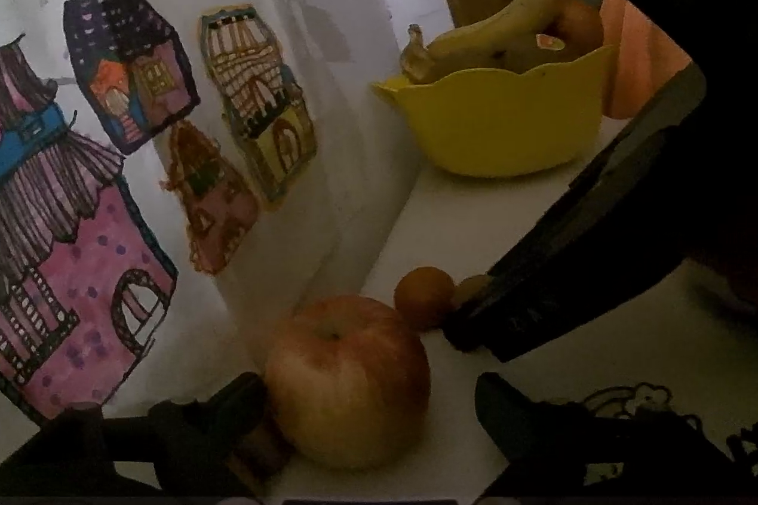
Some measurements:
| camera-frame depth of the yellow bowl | 314 mm |
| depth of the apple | 141 mm |
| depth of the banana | 324 mm |
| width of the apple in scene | 58 mm |
